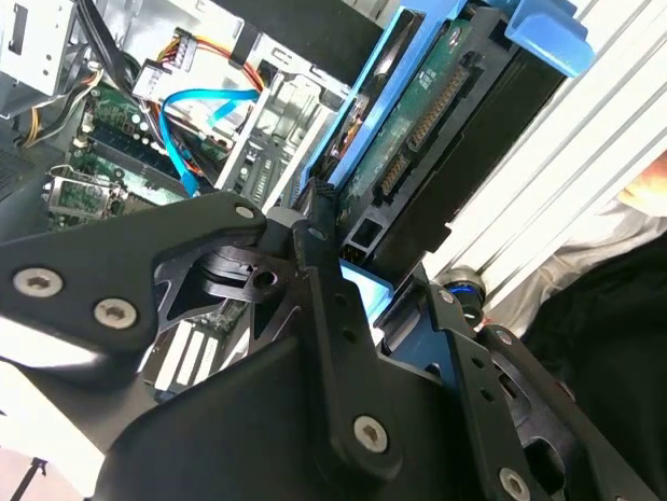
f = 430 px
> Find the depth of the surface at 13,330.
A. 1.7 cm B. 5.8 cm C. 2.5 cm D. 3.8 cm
B
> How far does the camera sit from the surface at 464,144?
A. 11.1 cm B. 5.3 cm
A
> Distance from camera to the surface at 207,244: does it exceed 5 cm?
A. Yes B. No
A
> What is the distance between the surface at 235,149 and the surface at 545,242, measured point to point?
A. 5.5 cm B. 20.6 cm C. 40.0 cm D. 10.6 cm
C
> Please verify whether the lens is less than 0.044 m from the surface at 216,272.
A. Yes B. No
B
